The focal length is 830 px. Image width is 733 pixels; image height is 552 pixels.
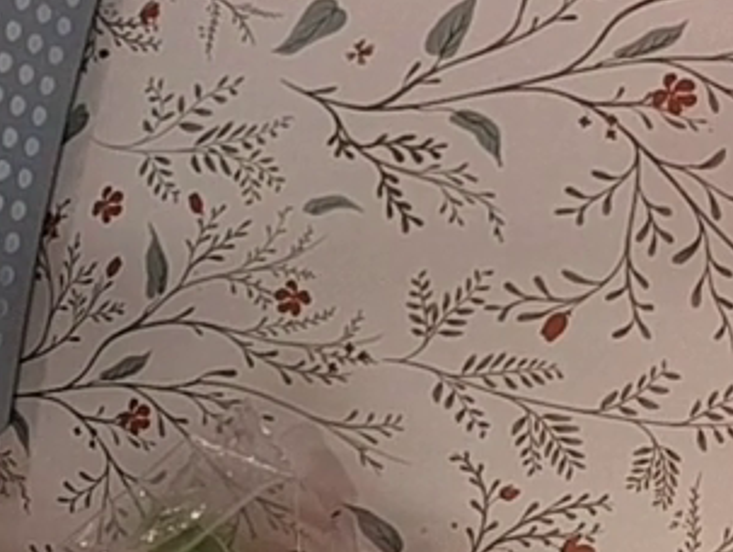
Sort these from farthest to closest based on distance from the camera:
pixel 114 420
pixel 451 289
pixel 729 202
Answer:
pixel 114 420, pixel 451 289, pixel 729 202

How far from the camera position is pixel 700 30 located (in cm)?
27.7

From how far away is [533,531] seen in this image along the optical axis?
274 mm

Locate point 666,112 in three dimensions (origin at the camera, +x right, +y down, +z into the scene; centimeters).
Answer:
(10.7, -5.9, 27.8)

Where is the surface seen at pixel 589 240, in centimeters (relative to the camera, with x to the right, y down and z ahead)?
(7.8, -1.2, 28.3)

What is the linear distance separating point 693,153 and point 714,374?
7.7cm

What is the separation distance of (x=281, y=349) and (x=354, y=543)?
3.12 inches

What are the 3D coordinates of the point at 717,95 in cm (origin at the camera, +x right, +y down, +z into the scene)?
(12.5, -6.5, 27.2)

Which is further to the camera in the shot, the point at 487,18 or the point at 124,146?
the point at 124,146

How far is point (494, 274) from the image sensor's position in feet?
0.961

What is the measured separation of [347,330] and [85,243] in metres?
0.136

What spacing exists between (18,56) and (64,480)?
0.620ft

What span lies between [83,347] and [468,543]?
0.620ft

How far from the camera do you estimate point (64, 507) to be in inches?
13.69

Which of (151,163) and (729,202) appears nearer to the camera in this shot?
(729,202)

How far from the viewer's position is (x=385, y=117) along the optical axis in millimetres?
317

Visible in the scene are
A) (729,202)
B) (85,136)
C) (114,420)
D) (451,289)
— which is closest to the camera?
(729,202)

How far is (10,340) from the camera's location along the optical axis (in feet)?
1.165

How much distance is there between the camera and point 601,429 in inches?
10.68

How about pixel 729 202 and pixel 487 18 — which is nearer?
pixel 729 202

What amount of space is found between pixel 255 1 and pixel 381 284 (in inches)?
5.56

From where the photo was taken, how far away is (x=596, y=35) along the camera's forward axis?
292mm

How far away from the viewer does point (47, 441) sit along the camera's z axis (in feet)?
1.167
